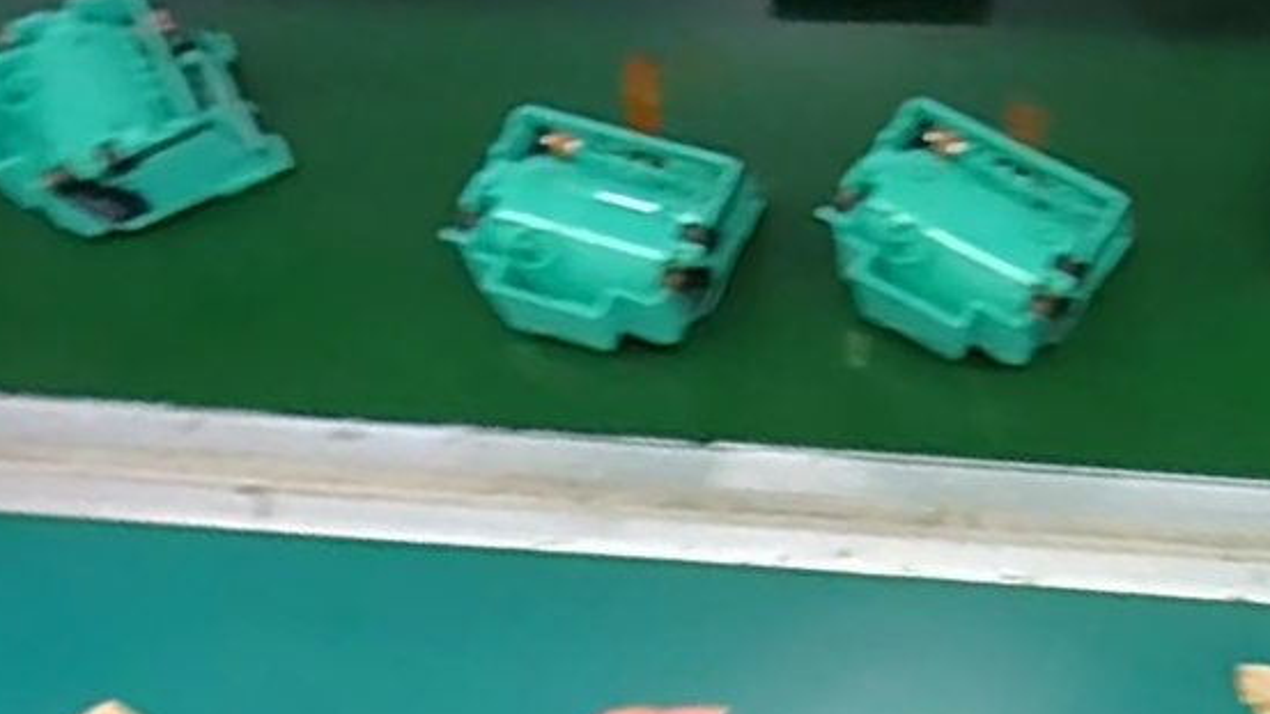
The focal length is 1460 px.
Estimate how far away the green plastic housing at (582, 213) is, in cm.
44.6
